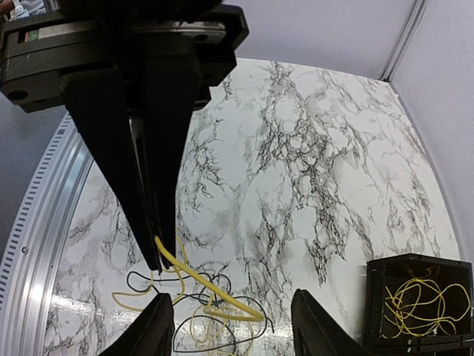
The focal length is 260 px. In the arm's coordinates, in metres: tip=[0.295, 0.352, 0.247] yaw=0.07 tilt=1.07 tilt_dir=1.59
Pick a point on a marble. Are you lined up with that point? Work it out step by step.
Marble: pixel (308, 182)
Where the gripper would land if lowered vertically: (217, 324)
Offset right in the image ~ 0.150 m
Offset up in the image ~ 0.218 m
Image right, in the arm's axes = (cos(yaw), sin(yaw)) = (cos(0.07), sin(0.07)) = (0.998, 0.070)
Image up, in the arm's axes = (-sin(yaw), cos(yaw)) = (-0.070, 0.998)
Move = offset right * image right + offset up * image up = 0.150 * (0.998, 0.070) + 0.218 * (-0.070, 0.998) = (0.134, 0.228) m
Goal = tip + move = (0.295, 0.352) + (0.134, 0.228) = (0.429, 0.580) m
Distance to move = sqrt(0.134**2 + 0.228**2) = 0.264 m
Lined up (within 0.02 m)? 0.264 >= 0.02, so no
